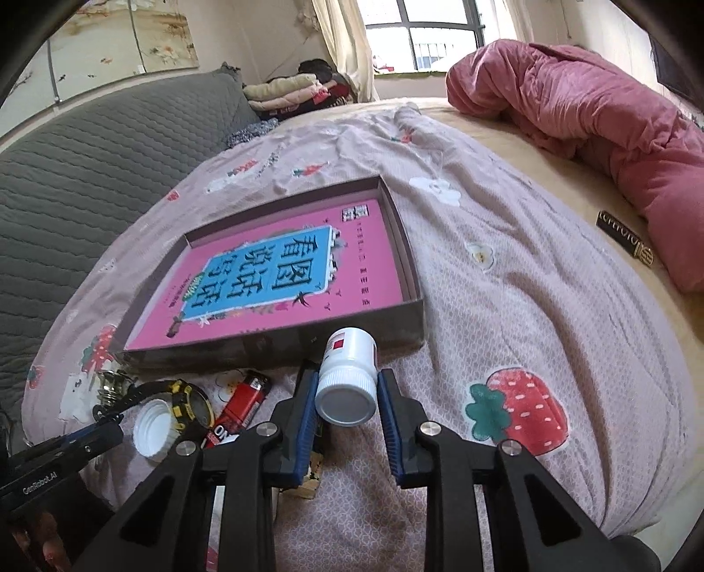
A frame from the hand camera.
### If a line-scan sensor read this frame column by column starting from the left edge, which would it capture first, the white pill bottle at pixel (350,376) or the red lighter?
the red lighter

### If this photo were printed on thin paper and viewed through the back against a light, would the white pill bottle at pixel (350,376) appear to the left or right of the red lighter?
left

